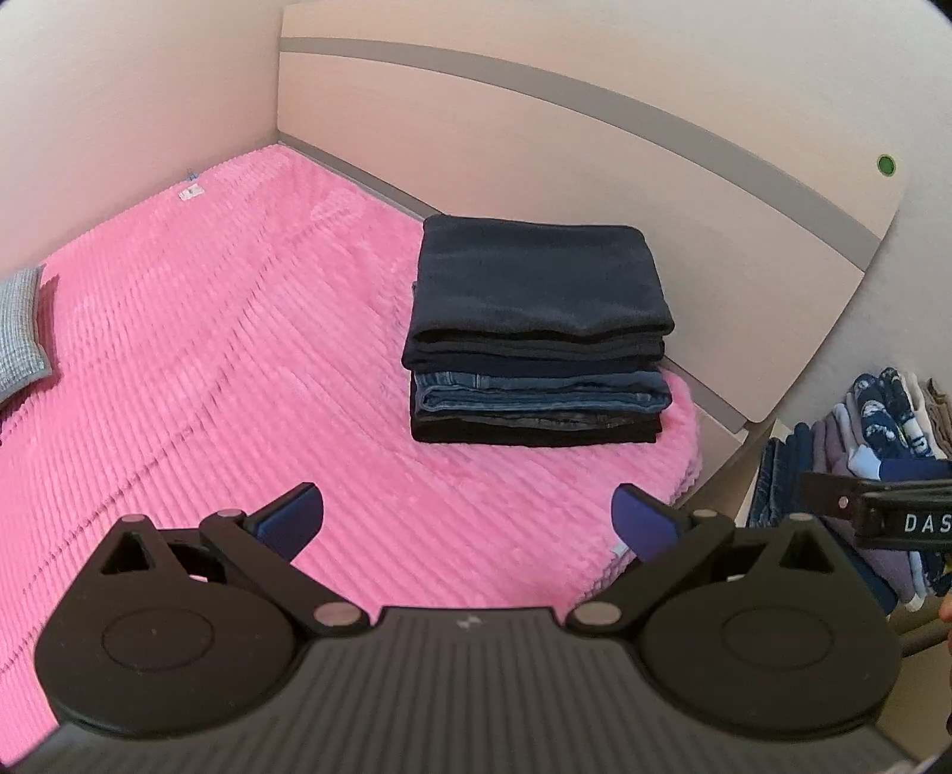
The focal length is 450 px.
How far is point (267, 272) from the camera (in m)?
0.862
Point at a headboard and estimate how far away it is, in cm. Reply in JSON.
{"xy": [491, 108], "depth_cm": 74.0}
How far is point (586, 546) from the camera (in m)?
0.543
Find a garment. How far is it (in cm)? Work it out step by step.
Position in the image: (504, 291)
Endpoints: (415, 292), (668, 308)
Span in pixels = √((668 − 415)² + (308 − 292)²) = 254 px
Physical span ≈ 30.4 cm
Distance from the camera = focal length × physical span ÷ span in pixels = 450 × 30.4 ÷ 254 = 53.9 cm
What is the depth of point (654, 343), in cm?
50.0
